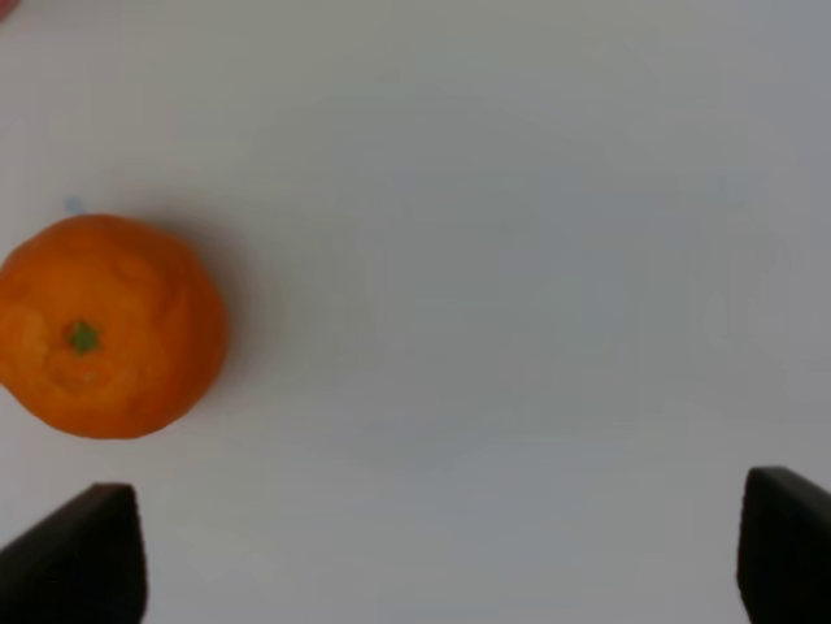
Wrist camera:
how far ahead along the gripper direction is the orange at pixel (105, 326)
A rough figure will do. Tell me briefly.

That'd be 12cm.

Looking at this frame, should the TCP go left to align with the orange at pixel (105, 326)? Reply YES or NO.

YES

